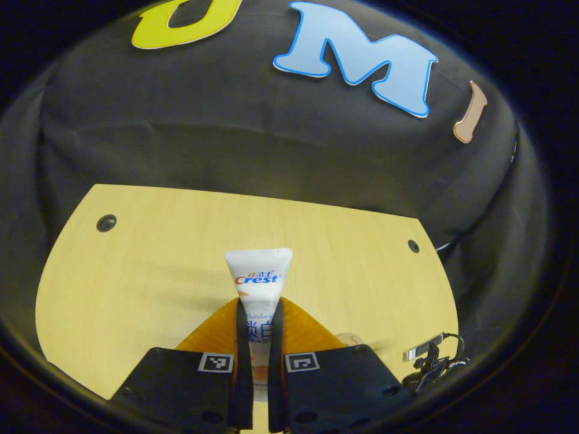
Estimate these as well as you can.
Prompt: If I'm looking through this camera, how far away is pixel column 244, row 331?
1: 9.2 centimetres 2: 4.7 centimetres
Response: 1

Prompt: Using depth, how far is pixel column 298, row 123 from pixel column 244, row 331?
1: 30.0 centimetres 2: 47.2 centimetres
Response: 2

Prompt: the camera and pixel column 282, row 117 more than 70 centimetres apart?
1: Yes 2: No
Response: 2

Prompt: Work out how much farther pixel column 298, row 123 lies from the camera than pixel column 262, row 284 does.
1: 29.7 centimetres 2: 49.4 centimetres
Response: 1

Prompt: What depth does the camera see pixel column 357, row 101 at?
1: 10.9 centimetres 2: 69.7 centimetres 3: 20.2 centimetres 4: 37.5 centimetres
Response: 4

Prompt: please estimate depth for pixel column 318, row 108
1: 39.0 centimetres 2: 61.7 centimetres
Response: 1

